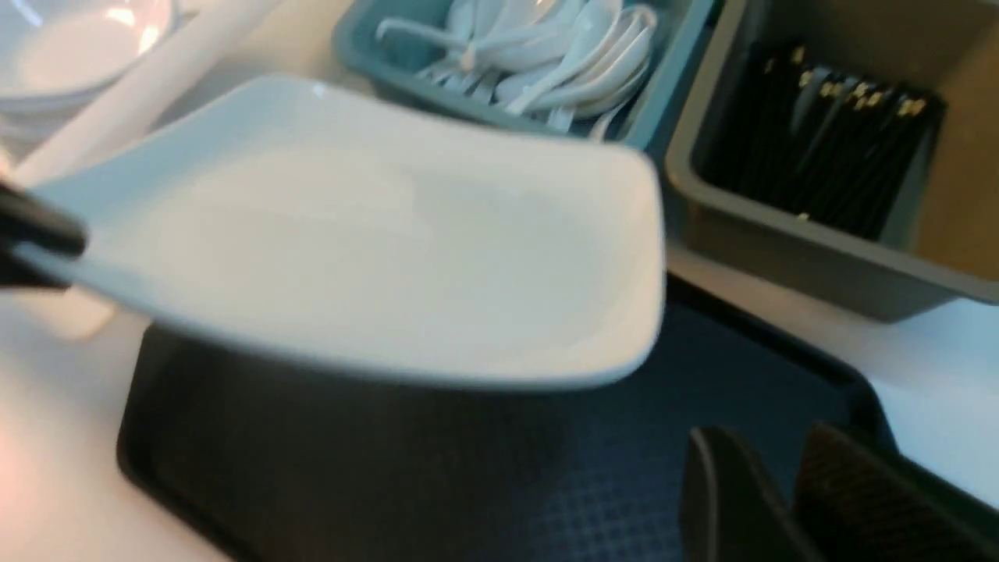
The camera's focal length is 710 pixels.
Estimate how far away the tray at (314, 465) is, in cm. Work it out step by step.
Actual size ≈ 45.9 cm
Opposite edges: (124, 471), (876, 398)
Size in pixels = √((876 - 124)² + (471 - 398)²) = 756 px
Depth = focal length × actual size / size in pixels = 710 × 45.9 / 756 = 43.1 cm
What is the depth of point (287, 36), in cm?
58.3
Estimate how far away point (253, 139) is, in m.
0.353
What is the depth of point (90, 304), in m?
0.455
